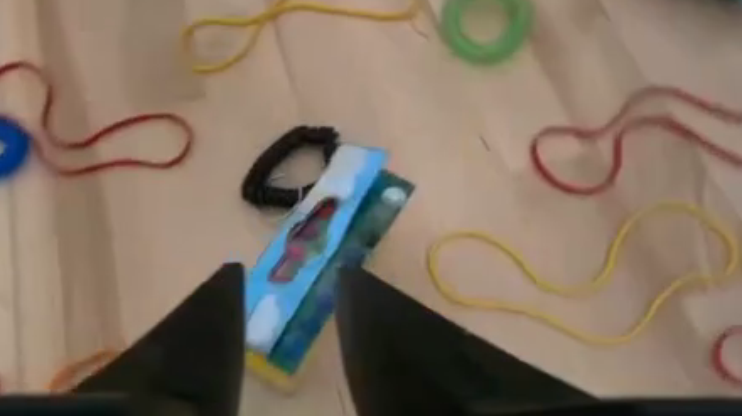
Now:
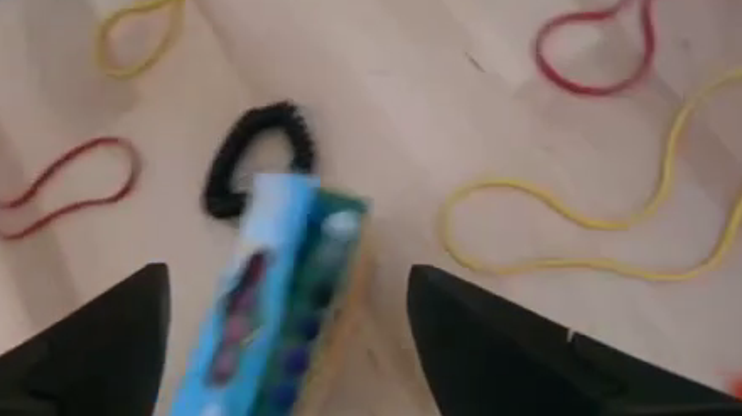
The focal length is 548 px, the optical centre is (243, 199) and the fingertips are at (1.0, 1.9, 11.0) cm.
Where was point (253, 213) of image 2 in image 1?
[330, 170]
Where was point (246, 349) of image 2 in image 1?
[304, 262]
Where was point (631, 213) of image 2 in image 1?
[577, 286]
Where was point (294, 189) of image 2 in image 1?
[369, 160]
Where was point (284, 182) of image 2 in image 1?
[362, 154]
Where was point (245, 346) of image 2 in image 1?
[303, 260]
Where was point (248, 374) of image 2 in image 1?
[303, 280]
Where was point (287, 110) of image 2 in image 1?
[331, 135]
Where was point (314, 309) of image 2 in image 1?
[362, 246]
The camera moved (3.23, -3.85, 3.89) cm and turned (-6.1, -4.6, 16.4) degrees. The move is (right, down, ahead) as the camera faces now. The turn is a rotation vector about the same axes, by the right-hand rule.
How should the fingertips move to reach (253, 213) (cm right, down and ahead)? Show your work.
Same point in image 1: (330, 170)
Lens distortion: small
Without the rotation = (330, 170) rotated by (6.1, 4.6, -16.4) degrees = (356, 80)
Shift in y = 80 - 213 = -133 px
Pixels from centre = 80 - 199 = -119 px
Depth = (focal length * move down - pixels from centre * move ahead) / shift = (548 * (-3.85) - (-119) * 3.89) / (-133) = (-2109.8 - (-462.91)) / (-133) = -1646.89 / (-133) = 12.4 cm
Right of the camera = (x - centre x) * depth / focal length = (253 - 243) * 12.4 / 548 = 0.2 cm
Down from the camera = (y - centre y) * depth / focal length = (213 - 199) * 12.4 / 548 = 0.3 cm
From the fingertips = (right, down, depth) - fingertips = (0.2, 0.3, 12.4) - (1.0, 1.9, 11.0) = (-0.8, -1.6, 1.4) cm
Would the fingertips close on that exact spot? no
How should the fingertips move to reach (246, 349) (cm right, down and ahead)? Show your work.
Same point in image 1: (304, 262)
Lens distortion: small
Without the rotation = (304, 262) rotated by (6.1, 4.6, -16.4) degrees = (355, 178)
Shift in y = 178 - 349 = -171 px
Pixels from centre = 178 - 199 = -21 px
Depth = (focal length * move down - pixels from centre * move ahead) / shift = (548 * (-3.85) - (-21) * 3.89) / (-171) = (-2109.8 - (-81.69)) / (-171) = -2028.11 / (-171) = 11.9 cm
Right of the camera = (x - centre x) * depth / focal length = (246 - 243) * 11.9 / 548 = 0.1 cm
Down from the camera = (y - centre y) * depth / focal length = (349 - 199) * 11.9 / 548 = 3.3 cm
From the fingertips = (right, down, depth) - fingertips = (0.1, 3.3, 11.9) - (1.0, 1.9, 11.0) = (-0.9, 1.4, 0.9) cm
Would the fingertips close on that exact spot? maybe
